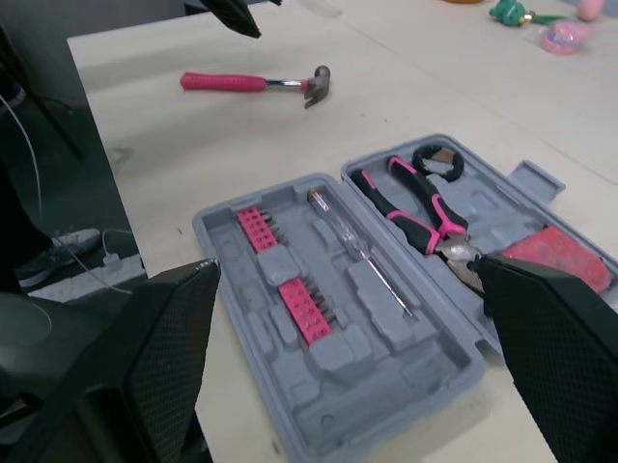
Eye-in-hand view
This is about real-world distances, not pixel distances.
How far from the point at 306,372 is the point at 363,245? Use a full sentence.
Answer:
The straight-line distance between the point at 363,245 and the point at 306,372 is 10.2 cm.
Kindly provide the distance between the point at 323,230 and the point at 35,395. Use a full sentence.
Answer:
Going straight from the point at 323,230 to the point at 35,395 covers 30.1 cm.
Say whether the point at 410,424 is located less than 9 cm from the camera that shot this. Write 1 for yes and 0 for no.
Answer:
0
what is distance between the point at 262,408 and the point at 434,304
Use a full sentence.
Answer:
Measured point to point, the point at 262,408 and the point at 434,304 are 12.3 cm apart.
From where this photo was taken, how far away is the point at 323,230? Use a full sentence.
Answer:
The point at 323,230 has a depth from the camera of 29.6 cm.
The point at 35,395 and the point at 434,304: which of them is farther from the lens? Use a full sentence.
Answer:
Comparing the point at 35,395 with the point at 434,304, the object at greater depth is the point at 35,395.
